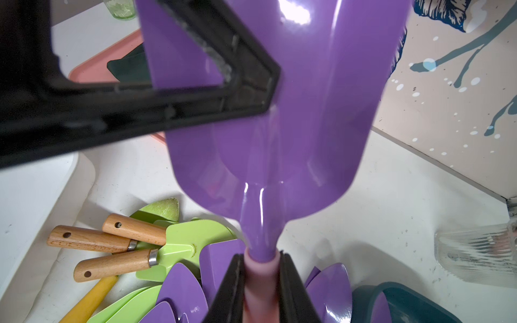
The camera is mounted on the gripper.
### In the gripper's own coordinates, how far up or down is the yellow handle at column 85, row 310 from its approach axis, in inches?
Move the gripper 5.8 inches down.

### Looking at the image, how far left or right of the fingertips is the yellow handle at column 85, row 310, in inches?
Looks like 7.9 inches to the left.

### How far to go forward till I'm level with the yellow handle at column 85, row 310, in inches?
The yellow handle at column 85, row 310: 2.0 inches.

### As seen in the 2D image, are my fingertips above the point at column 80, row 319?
Yes.

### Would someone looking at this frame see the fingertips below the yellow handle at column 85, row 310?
No.

